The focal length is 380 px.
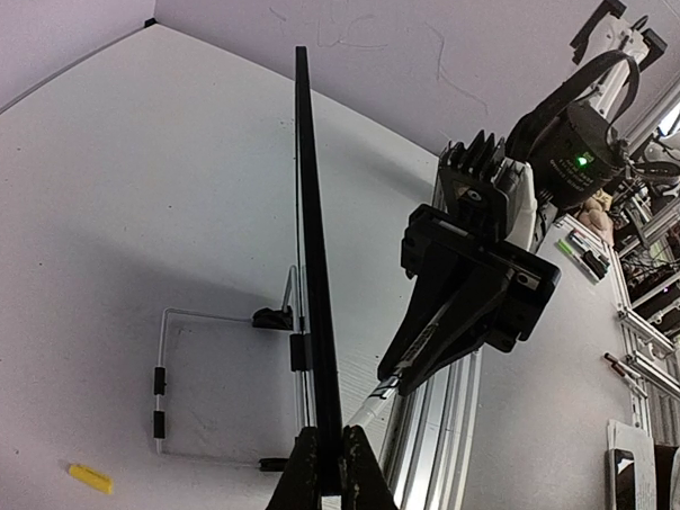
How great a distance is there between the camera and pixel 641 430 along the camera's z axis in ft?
1.711

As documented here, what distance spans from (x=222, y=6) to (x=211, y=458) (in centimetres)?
82.1

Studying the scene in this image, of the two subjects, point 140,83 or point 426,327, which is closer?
point 426,327

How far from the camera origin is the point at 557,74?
606 mm

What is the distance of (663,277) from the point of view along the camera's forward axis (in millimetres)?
1963

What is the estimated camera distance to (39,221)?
1.189 ft

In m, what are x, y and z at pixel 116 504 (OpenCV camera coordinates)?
(-0.197, 0.224, 0.251)

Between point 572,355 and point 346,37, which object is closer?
point 572,355

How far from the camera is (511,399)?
1.554ft

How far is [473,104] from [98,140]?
679 millimetres

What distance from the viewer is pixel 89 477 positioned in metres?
0.252

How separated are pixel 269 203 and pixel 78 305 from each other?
0.283 m

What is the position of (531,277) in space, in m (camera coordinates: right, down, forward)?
(0.111, 0.014, 0.202)

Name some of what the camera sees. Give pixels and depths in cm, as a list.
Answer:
- small yellow cap (89, 477): 25.2 cm

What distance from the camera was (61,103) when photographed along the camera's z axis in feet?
1.545

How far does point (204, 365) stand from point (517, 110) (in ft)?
2.356

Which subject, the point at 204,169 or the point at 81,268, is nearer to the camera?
the point at 81,268

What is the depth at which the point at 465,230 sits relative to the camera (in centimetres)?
22.2
